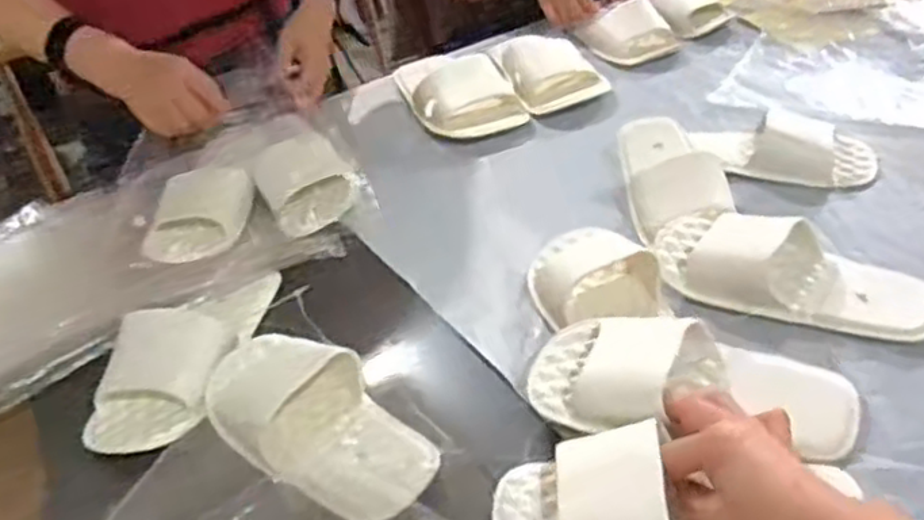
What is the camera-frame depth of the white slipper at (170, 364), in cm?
73.1
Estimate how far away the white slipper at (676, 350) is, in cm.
62.1
